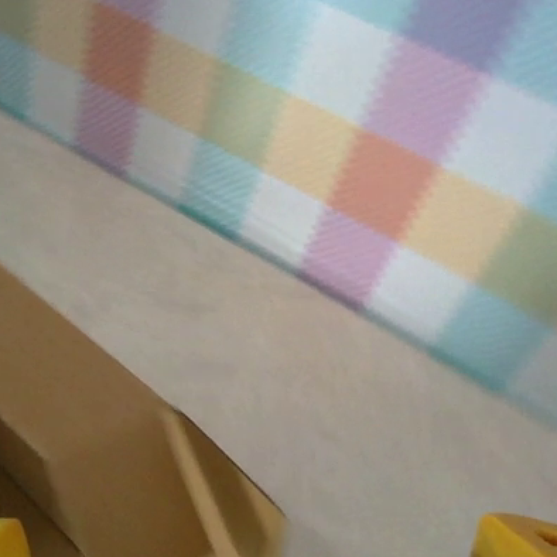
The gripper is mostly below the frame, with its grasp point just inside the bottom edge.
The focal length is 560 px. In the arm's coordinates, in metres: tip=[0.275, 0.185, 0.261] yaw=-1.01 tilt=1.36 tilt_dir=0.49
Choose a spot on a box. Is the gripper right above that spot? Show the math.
Box: pixel (19, 421)
Going straight down, the gripper lands: below the image
Offset right in the image: about -0.052 m
Offset up in the image: about 0.061 m
Image right, in the arm's axes = (cos(yaw), sin(yaw)) = (cos(-1.01), sin(-1.01)) = (0.532, -0.847)
Image up, in the arm's axes = (-sin(yaw), cos(yaw)) = (0.847, 0.532)
Move = offset right * image right + offset up * image up = -0.052 * (0.532, -0.847) + 0.061 * (0.847, 0.532) = (0.024, 0.076) m
Goal = tip + move = (0.275, 0.185) + (0.024, 0.076) = (0.299, 0.261) m
Distance to move = sqrt(0.024^2 + 0.076^2) = 0.080 m
Lined up (within 0.02 m)? 0.080 >= 0.02, so no
